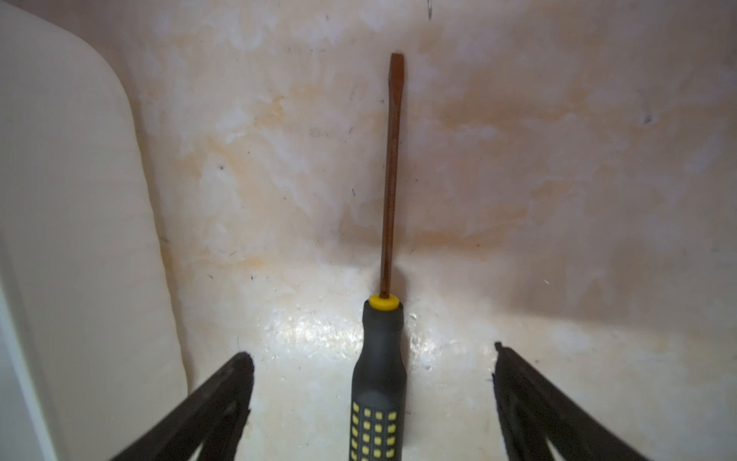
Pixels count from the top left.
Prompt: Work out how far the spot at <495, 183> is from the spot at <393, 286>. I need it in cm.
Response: 6.1 centimetres

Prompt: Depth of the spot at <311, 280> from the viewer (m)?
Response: 0.132 metres

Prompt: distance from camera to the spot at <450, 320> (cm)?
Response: 12.0 centimetres

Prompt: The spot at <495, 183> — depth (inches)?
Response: 4.2 inches

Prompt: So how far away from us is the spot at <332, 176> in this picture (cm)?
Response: 12.0 centimetres

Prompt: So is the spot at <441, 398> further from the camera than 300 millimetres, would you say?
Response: no

